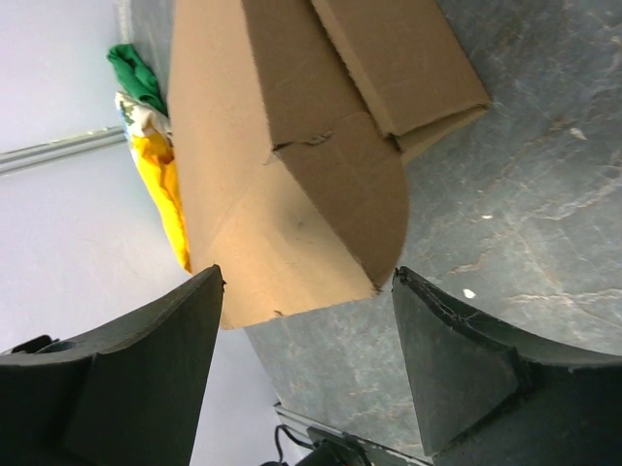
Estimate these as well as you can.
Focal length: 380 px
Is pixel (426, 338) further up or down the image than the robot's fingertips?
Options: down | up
down
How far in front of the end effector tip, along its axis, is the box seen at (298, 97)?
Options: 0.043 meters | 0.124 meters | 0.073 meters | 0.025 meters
0.043 meters
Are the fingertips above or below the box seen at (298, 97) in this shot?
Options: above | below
below
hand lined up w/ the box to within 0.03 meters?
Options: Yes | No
No
